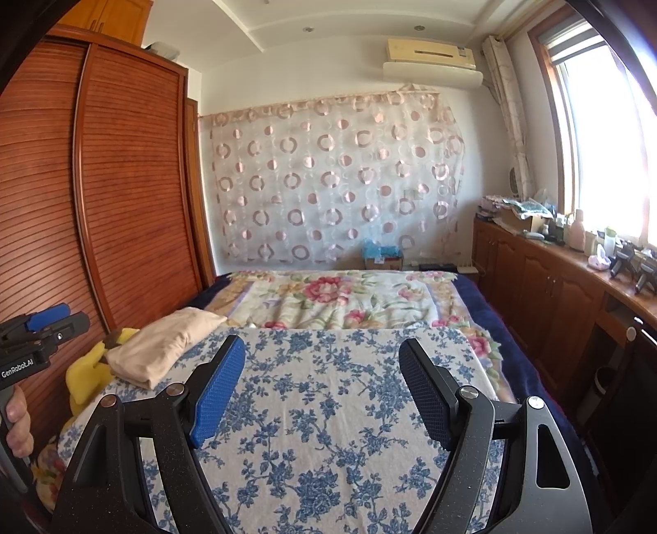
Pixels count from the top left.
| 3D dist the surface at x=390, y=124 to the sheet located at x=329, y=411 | 6.8 ft |
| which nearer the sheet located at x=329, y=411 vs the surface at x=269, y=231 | the sheet located at x=329, y=411 |
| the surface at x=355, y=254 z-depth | 7.0 ft |
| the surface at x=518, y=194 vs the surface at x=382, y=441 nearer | the surface at x=382, y=441 |
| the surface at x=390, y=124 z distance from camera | 5.7 ft |
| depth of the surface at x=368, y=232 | 6.8 ft |
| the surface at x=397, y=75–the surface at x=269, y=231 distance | 5.7 ft |
